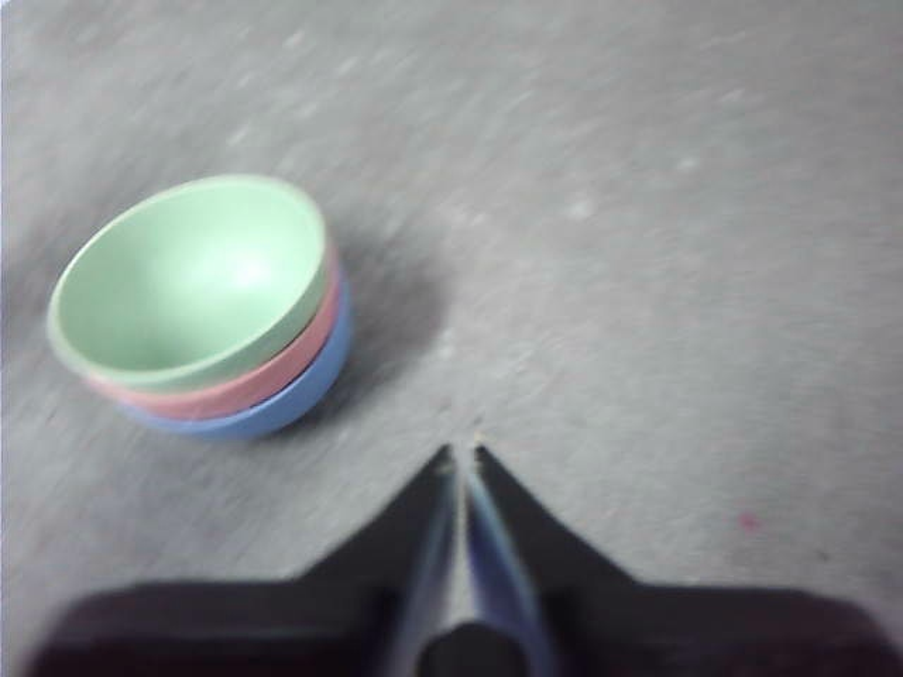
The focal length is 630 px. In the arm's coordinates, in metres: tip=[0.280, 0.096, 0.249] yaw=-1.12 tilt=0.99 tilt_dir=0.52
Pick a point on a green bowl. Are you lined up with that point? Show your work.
Green bowl: at (199, 282)
Where the gripper would land, going straight down: (508, 654)
Offset right in the picture ≈ -0.192 m
Offset up in the picture ≈ 0.214 m
Picture right, in the arm's axes = (cos(yaw), sin(yaw)) = (cos(-1.12), sin(-1.12)) = (0.436, -0.900)
Picture up, in the arm's axes = (-sin(yaw), cos(yaw)) = (0.900, 0.436)
Move = offset right × picture right + offset up × picture up = -0.192 × (0.436, -0.900) + 0.214 × (0.900, 0.436) = (0.109, 0.266) m
Goal = tip + move = (0.280, 0.096) + (0.109, 0.266) = (0.389, 0.362) m
Distance to move = √(0.109² + 0.266²) = 0.287 m
Lined up (within 0.02 m)? 0.287 ≥ 0.02, so no
